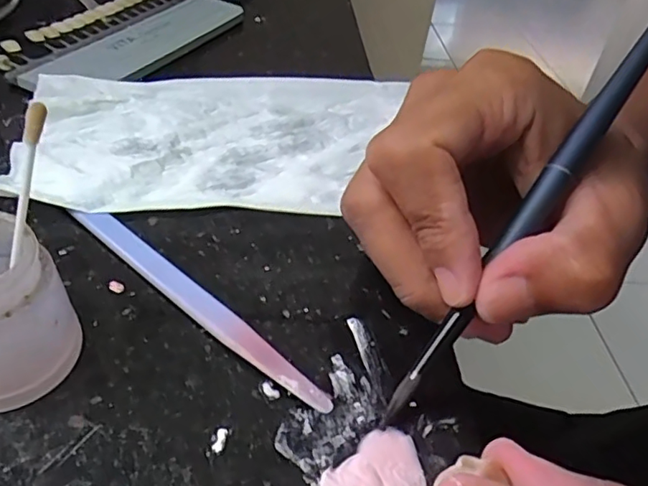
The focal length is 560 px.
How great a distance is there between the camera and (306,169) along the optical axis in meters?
0.232

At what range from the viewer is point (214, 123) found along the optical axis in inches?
9.95

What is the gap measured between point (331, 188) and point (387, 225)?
73mm

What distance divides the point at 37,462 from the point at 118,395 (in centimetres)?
2.5

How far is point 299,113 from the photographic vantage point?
0.881 feet

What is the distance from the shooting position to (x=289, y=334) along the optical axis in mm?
172

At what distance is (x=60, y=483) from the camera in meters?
0.130

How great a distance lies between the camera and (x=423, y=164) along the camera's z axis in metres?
0.141

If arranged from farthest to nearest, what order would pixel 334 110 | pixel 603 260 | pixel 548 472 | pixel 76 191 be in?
pixel 334 110, pixel 76 191, pixel 603 260, pixel 548 472

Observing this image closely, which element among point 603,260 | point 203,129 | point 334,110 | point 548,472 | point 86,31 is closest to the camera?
point 548,472

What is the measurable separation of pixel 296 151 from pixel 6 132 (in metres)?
0.126

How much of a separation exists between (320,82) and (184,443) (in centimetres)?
19.7

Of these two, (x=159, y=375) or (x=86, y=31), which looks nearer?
(x=159, y=375)

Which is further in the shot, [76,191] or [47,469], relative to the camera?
[76,191]

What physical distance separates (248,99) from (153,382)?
0.524 feet

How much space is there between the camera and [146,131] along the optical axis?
0.779 feet

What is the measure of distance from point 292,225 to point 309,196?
0.019 meters

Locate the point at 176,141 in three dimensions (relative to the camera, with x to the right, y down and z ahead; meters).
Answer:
(-0.064, -0.043, 0.234)

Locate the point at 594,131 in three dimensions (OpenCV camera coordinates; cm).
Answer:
(7.6, -3.2, 16.5)

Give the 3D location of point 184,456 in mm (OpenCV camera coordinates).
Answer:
(-36, 54, 139)

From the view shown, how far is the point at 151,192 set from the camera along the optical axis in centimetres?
20.8

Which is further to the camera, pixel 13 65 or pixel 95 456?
pixel 13 65

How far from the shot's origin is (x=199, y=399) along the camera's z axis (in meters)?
0.151
